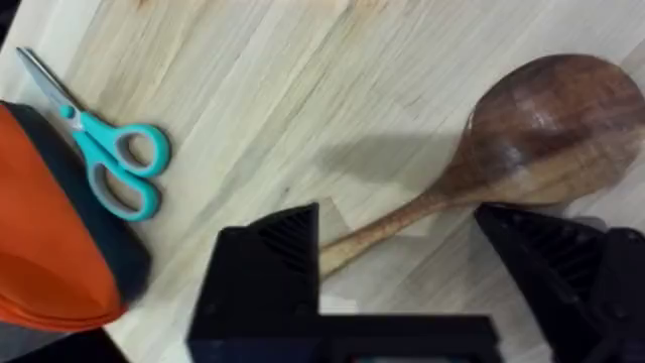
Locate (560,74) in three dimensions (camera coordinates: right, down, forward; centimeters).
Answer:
(11.7, -5.4, 17.8)

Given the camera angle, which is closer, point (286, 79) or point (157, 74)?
point (286, 79)

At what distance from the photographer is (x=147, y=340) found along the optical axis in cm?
30.6

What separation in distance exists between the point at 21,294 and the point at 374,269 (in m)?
0.225

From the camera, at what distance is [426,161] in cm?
21.6

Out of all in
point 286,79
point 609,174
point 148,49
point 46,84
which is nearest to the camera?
point 609,174

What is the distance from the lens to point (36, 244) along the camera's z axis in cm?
26.3

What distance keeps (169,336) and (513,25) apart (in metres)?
0.321

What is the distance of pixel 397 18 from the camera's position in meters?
0.217

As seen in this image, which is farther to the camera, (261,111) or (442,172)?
(261,111)

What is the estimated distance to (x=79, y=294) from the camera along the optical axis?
10.10 inches

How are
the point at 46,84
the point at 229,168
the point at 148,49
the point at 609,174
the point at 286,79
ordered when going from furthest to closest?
the point at 46,84 > the point at 148,49 > the point at 229,168 > the point at 286,79 > the point at 609,174

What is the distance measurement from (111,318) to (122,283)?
0.025m

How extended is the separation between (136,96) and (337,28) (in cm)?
17.2

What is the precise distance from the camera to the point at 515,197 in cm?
19.3

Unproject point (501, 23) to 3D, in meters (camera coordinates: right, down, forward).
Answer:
(0.098, -0.087, 0.197)

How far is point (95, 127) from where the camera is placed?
0.978 feet

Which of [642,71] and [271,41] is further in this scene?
[271,41]

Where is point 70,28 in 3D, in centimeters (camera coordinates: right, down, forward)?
(-21.5, -13.5, 31.7)

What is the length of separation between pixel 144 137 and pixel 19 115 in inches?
5.04

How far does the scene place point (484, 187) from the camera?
0.198 m

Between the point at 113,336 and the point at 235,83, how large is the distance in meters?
0.244

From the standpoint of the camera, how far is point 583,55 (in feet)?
0.566
